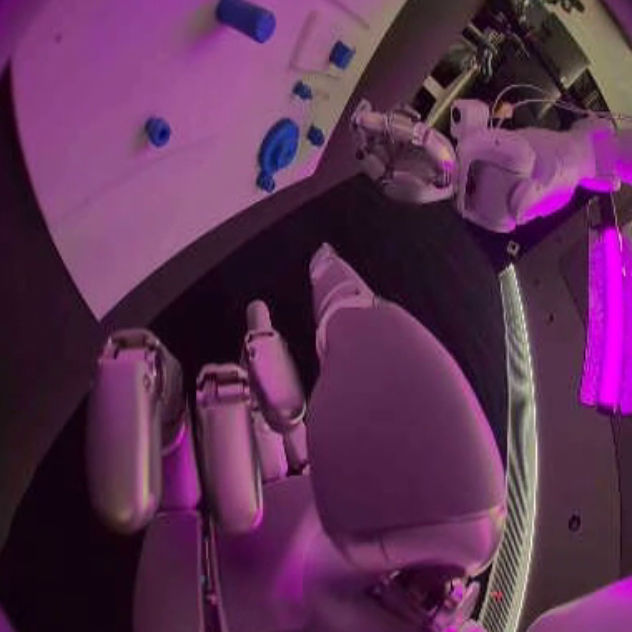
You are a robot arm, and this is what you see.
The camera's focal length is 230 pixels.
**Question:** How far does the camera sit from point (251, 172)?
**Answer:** About 253 mm

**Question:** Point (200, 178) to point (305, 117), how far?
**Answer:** About 157 mm

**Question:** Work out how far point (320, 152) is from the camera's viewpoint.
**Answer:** About 371 mm

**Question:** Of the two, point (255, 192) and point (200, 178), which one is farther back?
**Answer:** Point (255, 192)

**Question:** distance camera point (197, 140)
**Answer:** About 151 mm

